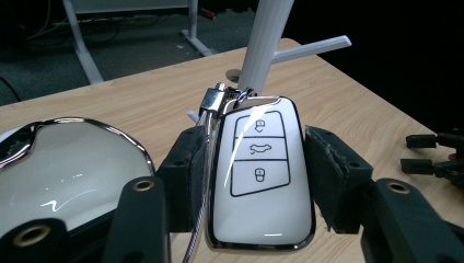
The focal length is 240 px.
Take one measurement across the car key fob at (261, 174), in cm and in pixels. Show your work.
True size ≈ 3.6 cm
Endpoints: (211, 174), (305, 174)
Apparent size = 305 - 211 = 94 px
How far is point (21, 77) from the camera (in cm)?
134.7
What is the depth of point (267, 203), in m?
0.085
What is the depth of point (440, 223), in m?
0.054
